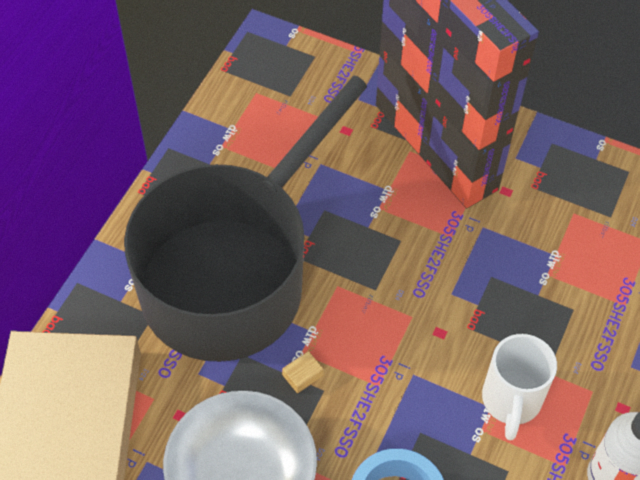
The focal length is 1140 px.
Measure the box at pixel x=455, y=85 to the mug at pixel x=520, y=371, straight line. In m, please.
Approximately 0.3 meters.
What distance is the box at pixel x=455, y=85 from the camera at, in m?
Estimated at 1.3 meters.
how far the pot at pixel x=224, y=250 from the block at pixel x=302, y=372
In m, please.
~0.2 meters
